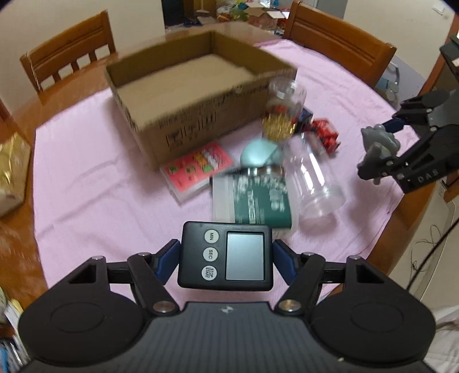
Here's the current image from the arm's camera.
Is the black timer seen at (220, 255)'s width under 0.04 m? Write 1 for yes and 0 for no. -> 0
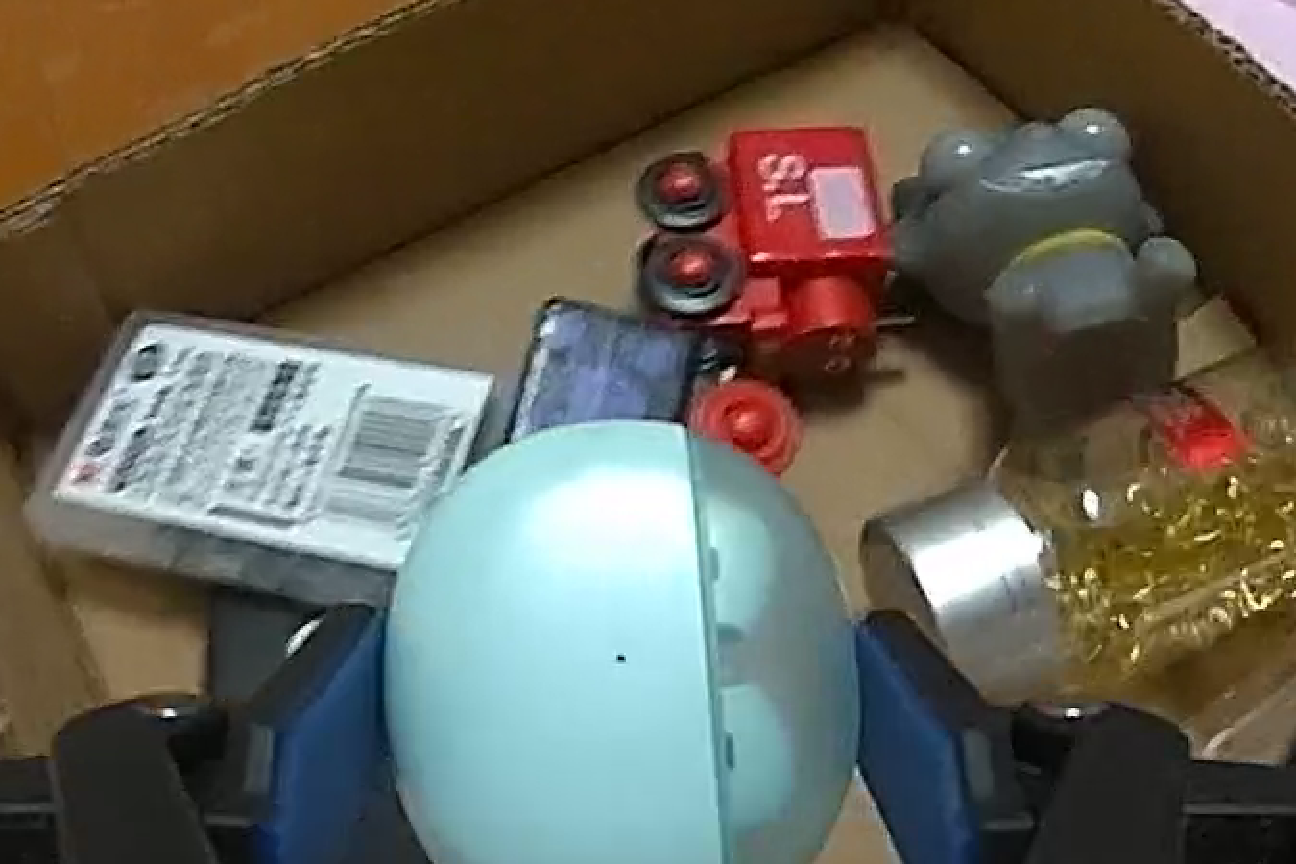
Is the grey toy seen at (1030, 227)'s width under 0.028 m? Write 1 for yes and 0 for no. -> 0
